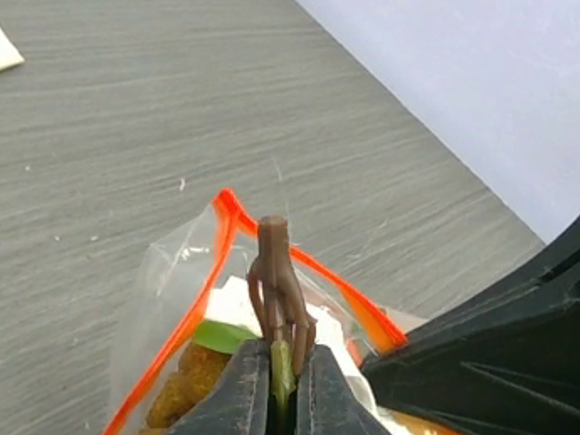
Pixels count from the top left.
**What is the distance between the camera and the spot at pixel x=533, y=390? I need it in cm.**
approx. 20.0 centimeters

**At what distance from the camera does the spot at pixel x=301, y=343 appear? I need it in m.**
approx. 0.122 meters

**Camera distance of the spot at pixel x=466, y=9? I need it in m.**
approx. 0.704 meters

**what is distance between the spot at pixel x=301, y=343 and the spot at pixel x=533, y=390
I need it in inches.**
approx. 4.4 inches

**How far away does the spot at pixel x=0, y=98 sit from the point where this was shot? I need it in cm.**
approx. 44.2 centimeters

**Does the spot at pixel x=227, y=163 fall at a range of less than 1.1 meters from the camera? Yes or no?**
yes

